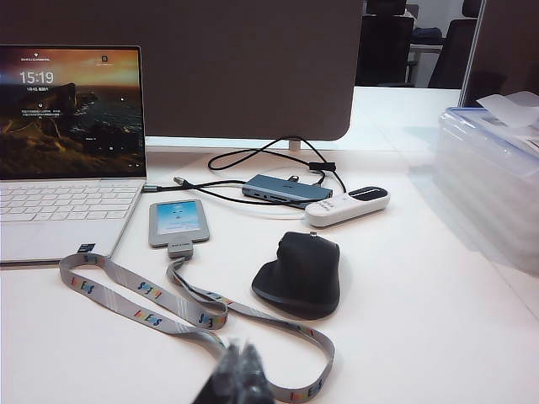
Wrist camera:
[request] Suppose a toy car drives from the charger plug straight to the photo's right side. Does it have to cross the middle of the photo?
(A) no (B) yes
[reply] B
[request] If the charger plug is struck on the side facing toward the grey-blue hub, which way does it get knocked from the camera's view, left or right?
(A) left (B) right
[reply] A
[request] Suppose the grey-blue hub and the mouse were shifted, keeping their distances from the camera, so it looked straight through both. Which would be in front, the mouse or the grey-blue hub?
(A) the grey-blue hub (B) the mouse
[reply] B
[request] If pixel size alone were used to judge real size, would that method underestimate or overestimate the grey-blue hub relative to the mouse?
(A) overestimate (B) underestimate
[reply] B
